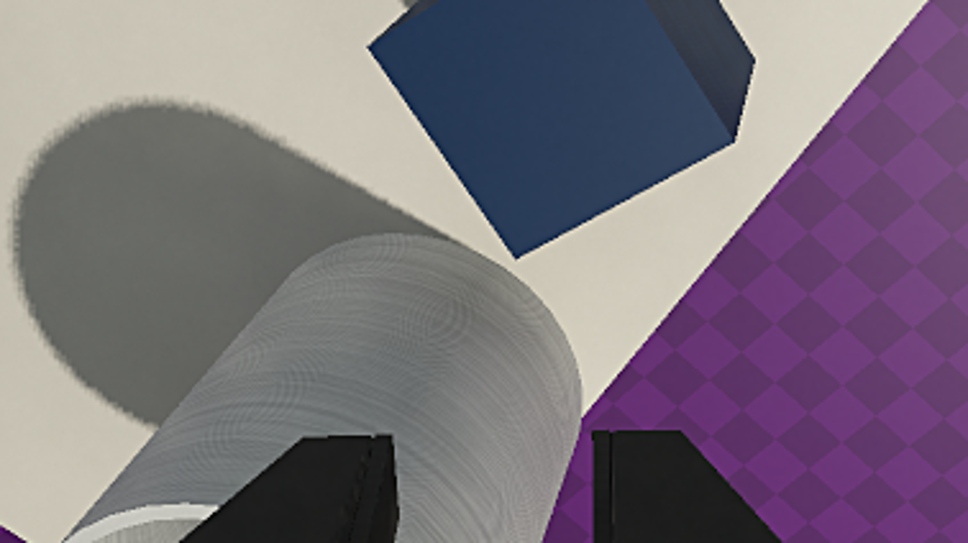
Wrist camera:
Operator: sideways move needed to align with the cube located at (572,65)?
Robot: Right by 6 millimeters.
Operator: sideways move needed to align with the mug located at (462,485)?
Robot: Left by 17 millimeters.
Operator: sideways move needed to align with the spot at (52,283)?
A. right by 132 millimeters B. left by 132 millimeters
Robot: B.
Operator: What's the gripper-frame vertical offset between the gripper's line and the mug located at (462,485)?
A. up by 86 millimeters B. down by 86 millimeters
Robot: B.
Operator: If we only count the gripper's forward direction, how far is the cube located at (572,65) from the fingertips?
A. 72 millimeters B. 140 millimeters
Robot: B.
